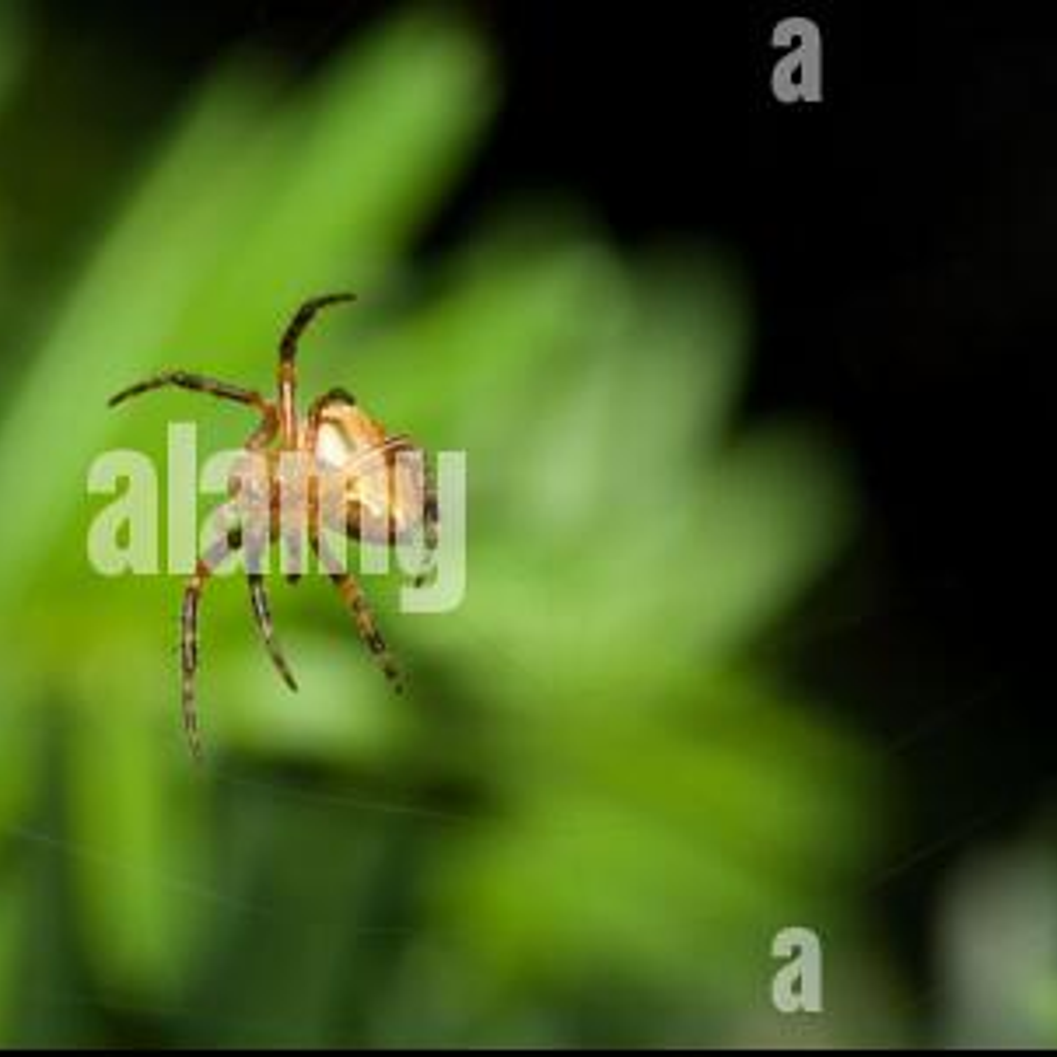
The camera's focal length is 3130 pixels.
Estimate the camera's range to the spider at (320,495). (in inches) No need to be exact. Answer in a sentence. The distance from the camera to the spider at (320,495) is 5 in.
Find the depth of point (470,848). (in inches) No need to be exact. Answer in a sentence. The estimated depth of point (470,848) from the camera is 4 in.
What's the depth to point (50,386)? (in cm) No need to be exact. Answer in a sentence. Point (50,386) has a depth from the camera of 10 cm.
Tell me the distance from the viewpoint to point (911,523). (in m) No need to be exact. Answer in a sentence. Point (911,523) sits 0.13 m from the camera.
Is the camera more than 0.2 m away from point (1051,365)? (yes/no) No
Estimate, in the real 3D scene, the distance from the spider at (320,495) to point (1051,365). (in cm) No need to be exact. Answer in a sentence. The distance of the spider at (320,495) from point (1051,365) is about 3 cm.
